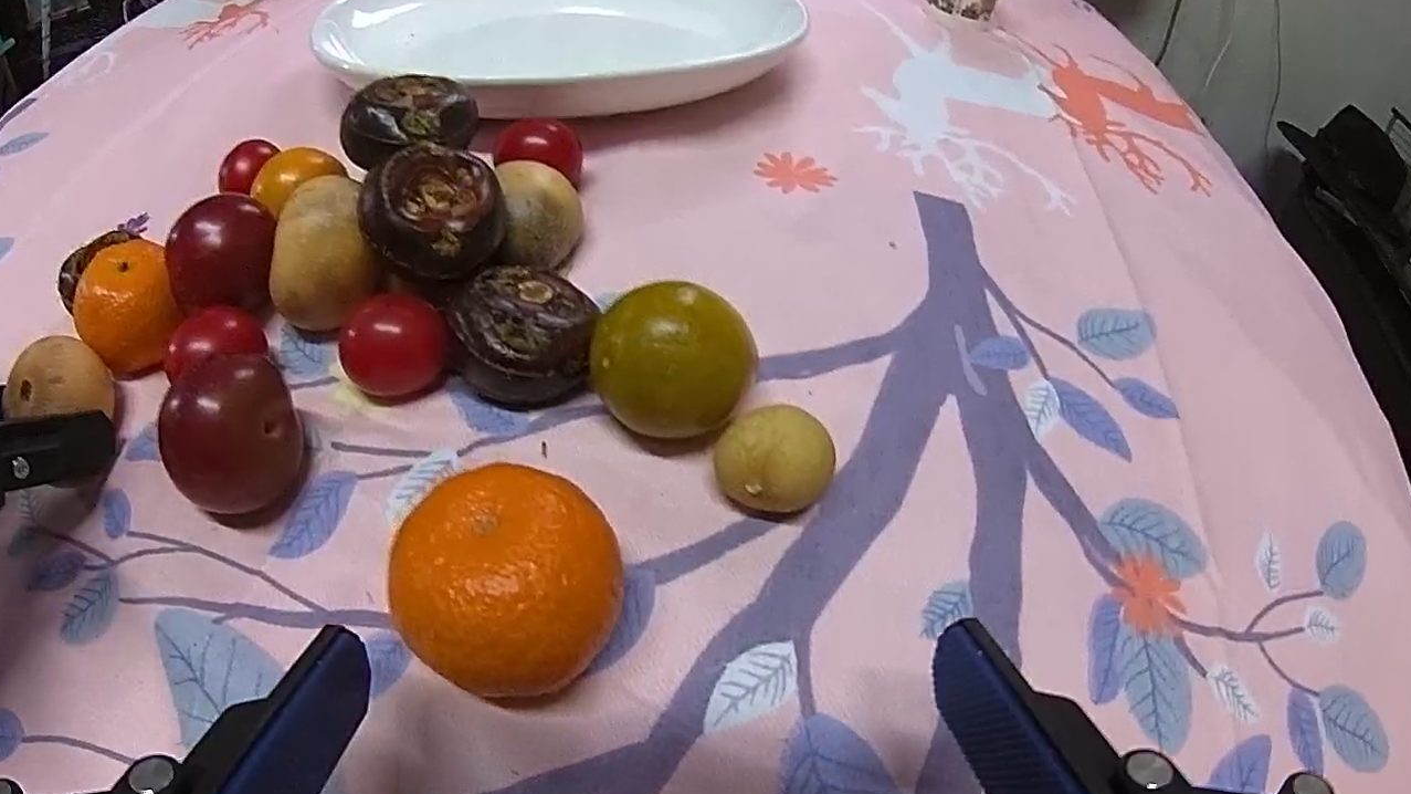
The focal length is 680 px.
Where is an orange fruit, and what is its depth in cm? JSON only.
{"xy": [506, 578], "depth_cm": 11.3}
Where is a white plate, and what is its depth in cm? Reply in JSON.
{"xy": [549, 29], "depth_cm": 32.4}
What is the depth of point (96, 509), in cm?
14.7
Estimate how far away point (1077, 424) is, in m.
0.187
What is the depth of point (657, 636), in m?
0.145
